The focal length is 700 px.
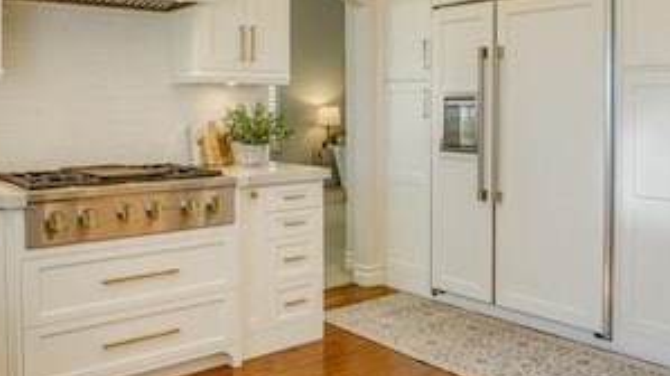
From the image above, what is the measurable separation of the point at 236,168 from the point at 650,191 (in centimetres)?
214

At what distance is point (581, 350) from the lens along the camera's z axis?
3.71m

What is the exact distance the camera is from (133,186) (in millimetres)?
3158

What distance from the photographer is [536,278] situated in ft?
13.0

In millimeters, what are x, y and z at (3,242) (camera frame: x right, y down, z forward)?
(-1324, 210, 2888)

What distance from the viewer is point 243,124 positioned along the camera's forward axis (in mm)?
3845

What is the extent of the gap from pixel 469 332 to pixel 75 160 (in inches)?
92.0

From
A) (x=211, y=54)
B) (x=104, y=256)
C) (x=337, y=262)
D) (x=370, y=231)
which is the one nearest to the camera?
(x=104, y=256)

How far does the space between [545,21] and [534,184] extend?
0.92m

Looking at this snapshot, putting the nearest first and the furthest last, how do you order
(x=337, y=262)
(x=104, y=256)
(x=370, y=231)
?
(x=104, y=256) < (x=370, y=231) < (x=337, y=262)

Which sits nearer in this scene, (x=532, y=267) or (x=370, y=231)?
(x=532, y=267)

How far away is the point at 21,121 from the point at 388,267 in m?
2.60

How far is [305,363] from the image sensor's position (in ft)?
12.0

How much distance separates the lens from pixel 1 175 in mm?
3375

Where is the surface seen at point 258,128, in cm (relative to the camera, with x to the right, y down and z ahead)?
(-41, -33, 383)

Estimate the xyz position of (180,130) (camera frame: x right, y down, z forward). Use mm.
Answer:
(-873, -333, 3987)

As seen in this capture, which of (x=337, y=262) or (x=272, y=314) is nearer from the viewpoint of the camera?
(x=272, y=314)

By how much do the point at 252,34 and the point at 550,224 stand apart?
1965 millimetres

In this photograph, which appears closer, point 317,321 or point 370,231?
point 317,321

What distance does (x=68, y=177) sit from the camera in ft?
10.6

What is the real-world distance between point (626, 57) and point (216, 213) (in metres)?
2.19

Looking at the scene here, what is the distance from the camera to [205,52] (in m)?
3.71

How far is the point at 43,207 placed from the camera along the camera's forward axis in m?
2.93
